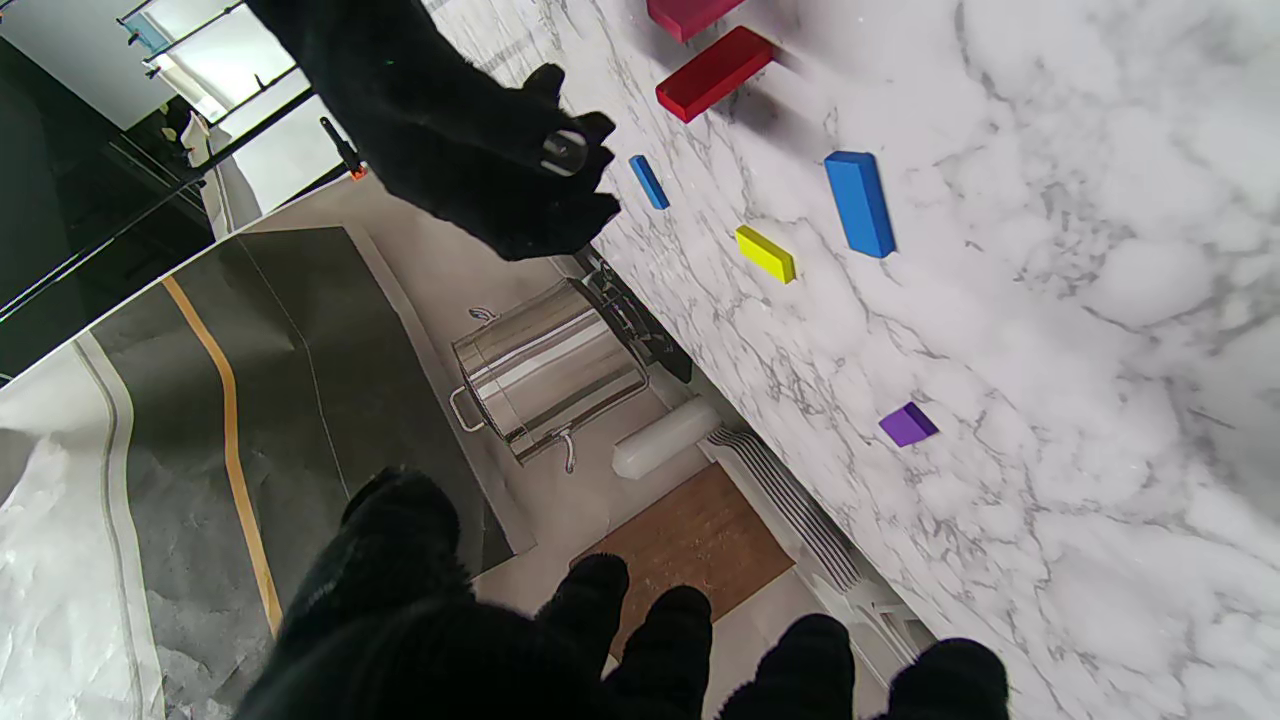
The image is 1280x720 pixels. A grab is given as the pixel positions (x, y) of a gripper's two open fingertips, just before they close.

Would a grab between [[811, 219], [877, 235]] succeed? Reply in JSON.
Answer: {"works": false, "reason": "finger_hits_object"}

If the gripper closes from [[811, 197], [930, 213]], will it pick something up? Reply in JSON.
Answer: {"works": true}

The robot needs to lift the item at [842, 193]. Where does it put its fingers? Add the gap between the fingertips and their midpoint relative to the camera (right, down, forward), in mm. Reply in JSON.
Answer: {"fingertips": [[827, 195], [904, 211]], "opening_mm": 43, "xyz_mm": [95, -72, 219]}

